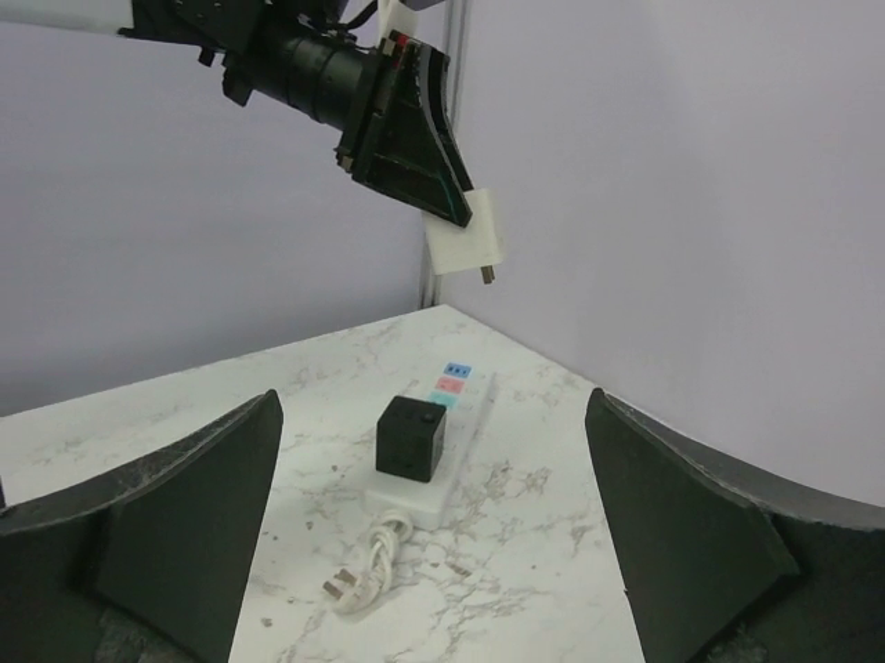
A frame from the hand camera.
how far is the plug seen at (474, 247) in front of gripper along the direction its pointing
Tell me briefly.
22.4 centimetres.
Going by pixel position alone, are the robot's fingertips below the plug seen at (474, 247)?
Yes.
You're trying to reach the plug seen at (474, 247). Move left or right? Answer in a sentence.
Pretty sure it's right.
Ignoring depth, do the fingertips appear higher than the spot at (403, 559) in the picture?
Yes.
